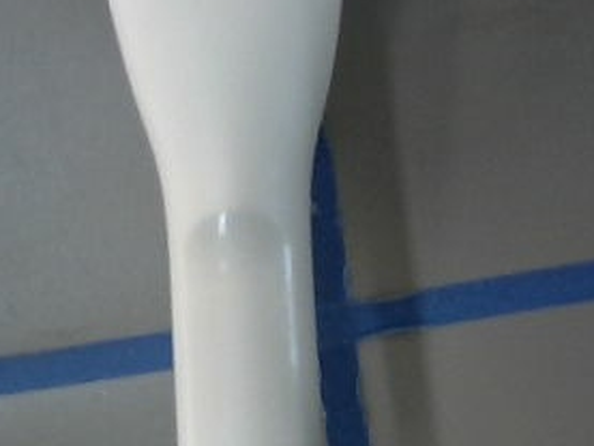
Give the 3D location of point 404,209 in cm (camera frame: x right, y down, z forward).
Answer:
(2.3, -0.3, 21.8)

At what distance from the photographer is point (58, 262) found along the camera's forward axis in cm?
21.7

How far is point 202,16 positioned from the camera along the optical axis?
144 millimetres

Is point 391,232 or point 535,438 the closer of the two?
point 391,232

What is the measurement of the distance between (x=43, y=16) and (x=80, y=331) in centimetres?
7.1

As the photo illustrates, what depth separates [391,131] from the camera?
8.31 inches

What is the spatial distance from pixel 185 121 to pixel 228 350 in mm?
36

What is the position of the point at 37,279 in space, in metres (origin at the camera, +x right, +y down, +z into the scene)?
(-0.057, 0.013, 0.218)

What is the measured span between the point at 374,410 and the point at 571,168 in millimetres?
72

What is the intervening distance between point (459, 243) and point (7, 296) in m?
0.101

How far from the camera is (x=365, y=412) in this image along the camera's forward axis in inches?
9.28

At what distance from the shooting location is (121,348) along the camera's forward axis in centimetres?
22.6

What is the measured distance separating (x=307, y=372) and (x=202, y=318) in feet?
0.063

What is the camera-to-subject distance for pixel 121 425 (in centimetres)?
23.3

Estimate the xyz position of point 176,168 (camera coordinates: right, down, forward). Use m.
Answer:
(-0.019, -0.009, 0.155)

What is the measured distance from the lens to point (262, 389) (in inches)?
6.13

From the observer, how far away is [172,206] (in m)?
0.158

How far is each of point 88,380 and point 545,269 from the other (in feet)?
0.350

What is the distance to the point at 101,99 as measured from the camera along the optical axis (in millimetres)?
205
